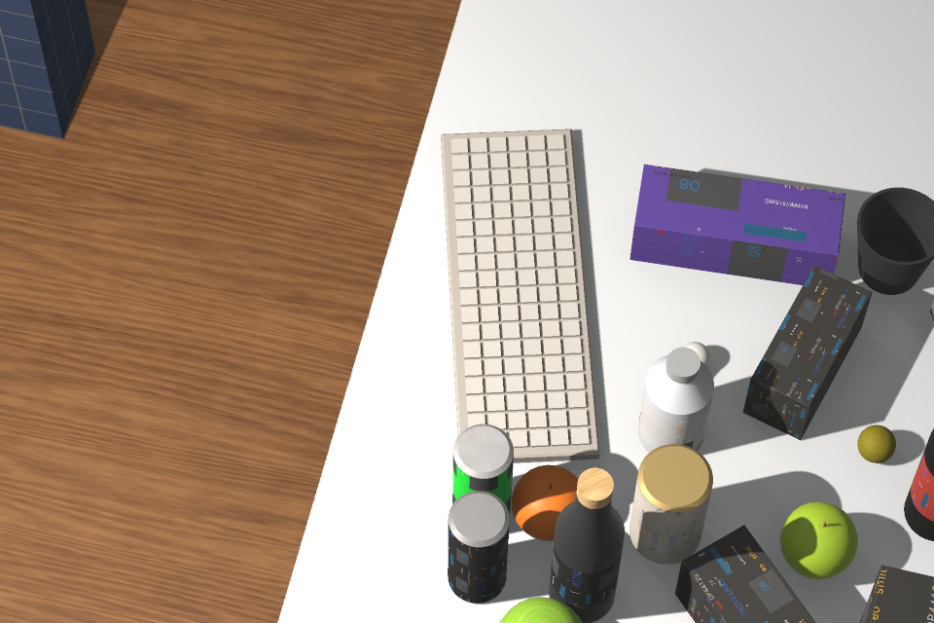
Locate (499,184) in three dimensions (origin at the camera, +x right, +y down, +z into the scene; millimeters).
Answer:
(32, -124, 2534)

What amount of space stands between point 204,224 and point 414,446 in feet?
3.131

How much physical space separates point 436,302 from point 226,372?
75.7cm

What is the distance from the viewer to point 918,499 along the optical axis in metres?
2.330

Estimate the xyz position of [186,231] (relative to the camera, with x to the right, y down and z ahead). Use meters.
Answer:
(-0.356, -0.102, 3.289)

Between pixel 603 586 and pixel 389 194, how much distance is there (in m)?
1.144

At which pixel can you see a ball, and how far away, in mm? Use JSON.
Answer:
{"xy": [877, 444], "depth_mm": 2382}

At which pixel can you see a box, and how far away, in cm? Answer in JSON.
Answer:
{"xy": [736, 225], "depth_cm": 245.6}

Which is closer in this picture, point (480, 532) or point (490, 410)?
point (480, 532)

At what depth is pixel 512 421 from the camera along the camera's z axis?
240.9 centimetres

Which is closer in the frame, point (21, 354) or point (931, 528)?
point (931, 528)

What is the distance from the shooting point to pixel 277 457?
3.137 metres

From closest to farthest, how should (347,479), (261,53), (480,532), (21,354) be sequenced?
(480,532) < (347,479) < (21,354) < (261,53)

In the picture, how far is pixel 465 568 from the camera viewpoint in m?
2.272

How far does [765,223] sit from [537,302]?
0.229 m

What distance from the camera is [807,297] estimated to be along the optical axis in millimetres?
2414

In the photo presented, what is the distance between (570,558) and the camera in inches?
87.18

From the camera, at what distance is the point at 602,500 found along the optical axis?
2.138m

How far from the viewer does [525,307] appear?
246.7cm
